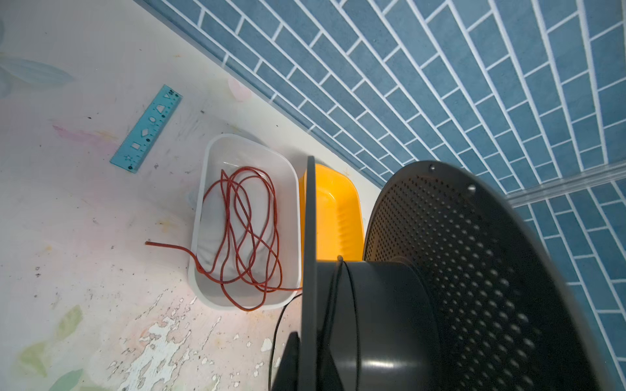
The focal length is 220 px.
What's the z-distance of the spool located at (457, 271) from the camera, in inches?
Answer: Seen from the camera, the spool located at (457, 271) lies at a depth of 3.7 inches.
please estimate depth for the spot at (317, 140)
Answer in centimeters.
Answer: The depth of the spot at (317, 140) is 62.2 centimeters.
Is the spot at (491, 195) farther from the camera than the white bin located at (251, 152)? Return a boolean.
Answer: False
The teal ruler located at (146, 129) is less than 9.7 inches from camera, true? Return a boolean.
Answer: False
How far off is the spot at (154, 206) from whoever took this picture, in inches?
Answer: The camera is separated from the spot at (154, 206) by 12.3 inches.
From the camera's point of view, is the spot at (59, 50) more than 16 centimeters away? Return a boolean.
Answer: True
